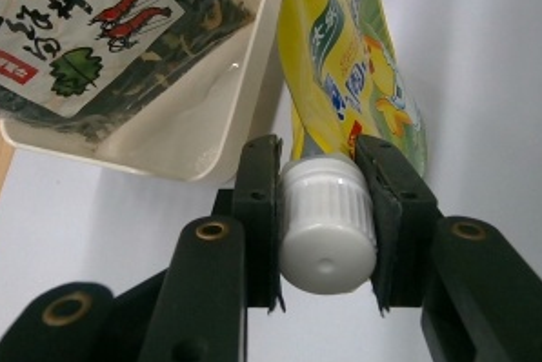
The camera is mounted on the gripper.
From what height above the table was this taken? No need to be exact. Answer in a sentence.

The lens's height over the table is 27 centimetres.

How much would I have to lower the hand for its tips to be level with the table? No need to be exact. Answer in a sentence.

The tool tip's height over the table is 16 centimetres.

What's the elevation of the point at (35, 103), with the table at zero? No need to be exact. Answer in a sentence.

The point at (35, 103) is 11 centimetres above the table.

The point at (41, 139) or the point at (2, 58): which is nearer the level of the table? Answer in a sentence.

Of the point at (41, 139) and the point at (2, 58), the point at (41, 139) is lower.

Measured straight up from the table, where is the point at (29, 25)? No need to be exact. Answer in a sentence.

The point at (29, 25) is 14 centimetres above the table.

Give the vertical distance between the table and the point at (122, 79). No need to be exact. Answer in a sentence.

Measured up from the table, the point at (122, 79) is at 8 centimetres.

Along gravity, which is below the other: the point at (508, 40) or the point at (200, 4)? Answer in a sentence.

Of the point at (508, 40) and the point at (200, 4), the point at (508, 40) is lower.

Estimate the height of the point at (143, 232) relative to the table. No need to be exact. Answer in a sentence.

Measured up from the table, the point at (143, 232) is at 0 centimetres.

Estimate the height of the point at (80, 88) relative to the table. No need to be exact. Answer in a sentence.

Relative to the table, the height of the point at (80, 88) is 9 centimetres.

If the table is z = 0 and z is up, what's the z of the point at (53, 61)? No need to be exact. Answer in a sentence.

The point at (53, 61) is 12 centimetres above the table.

